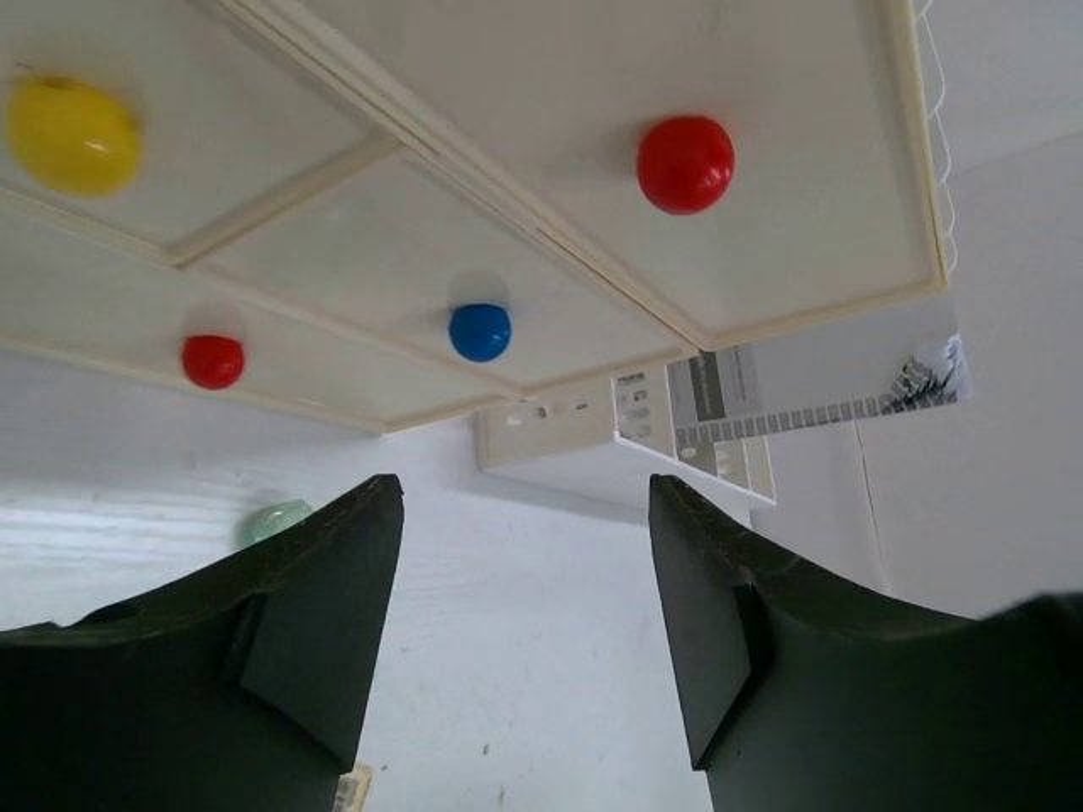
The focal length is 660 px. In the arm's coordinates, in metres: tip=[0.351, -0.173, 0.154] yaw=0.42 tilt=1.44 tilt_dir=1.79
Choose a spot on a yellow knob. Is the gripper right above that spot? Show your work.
Yellow knob: pixel (73, 136)
Where the gripper would land: (163, 567)
Gap right in the image ≈ -0.093 m
Gap up in the image ≈ 0.038 m
Image right, in the arm's axes = (cos(yaw), sin(yaw)) = (cos(0.42), sin(0.42)) = (0.913, 0.408)
Image up, in the arm's axes = (-sin(yaw), cos(yaw)) = (-0.408, 0.913)
Move = gap right × image right + gap up × image up = -0.093 × (0.913, 0.408) + 0.038 × (-0.408, 0.913) = (-0.100, -0.003) m
New position = tip + move = (0.351, -0.173) + (-0.100, -0.003) = (0.251, -0.176) m
Length of the move = √((-0.100)² + (-0.003)²) = 0.100 m
Lined up (within 0.02 m)? 0.100 ≥ 0.02, so no
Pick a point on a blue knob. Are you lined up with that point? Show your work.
Blue knob: pixel (481, 332)
Where the gripper would land: (163, 567)
Gap right in the image ≈ 0.015 m
Gap up in the image ≈ 0.058 m
Image right, in the arm's axes = (cos(yaw), sin(yaw)) = (cos(0.42), sin(0.42)) = (0.913, 0.408)
Image up, in the arm's axes = (-sin(yaw), cos(yaw)) = (-0.408, 0.913)
Move = gap right × image right + gap up × image up = 0.015 × (0.913, 0.408) + 0.058 × (-0.408, 0.913) = (-0.010, 0.059) m
New position = tip + move = (0.351, -0.173) + (-0.010, 0.059) = (0.341, -0.114) m
Length of the move = √((-0.010)² + 0.059²) = 0.060 m
Lined up (within 0.02 m)? 0.060 ≥ 0.02, so no
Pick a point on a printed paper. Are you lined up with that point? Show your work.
Printed paper: pixel (745, 398)
Where the gripper would land: (163, 567)
Gap right in the image ≈ 0.298 m
Gap up in the image ≈ 0.153 m
Image right, in the arm's axes = (cos(yaw), sin(yaw)) = (cos(0.42), sin(0.42)) = (0.913, 0.408)
Image up, in the arm's axes = (-sin(yaw), cos(yaw)) = (-0.408, 0.913)
Move = gap right × image right + gap up × image up = 0.298 × (0.913, 0.408) + 0.153 × (-0.408, 0.913) = (0.210, 0.261) m
New position = tip + move = (0.351, -0.173) + (0.210, 0.261) = (0.561, 0.088) m
Length of the move = √(0.210² + 0.261²) = 0.335 m
Lined up (within 0.02 m)? 0.335 ≥ 0.02, so no
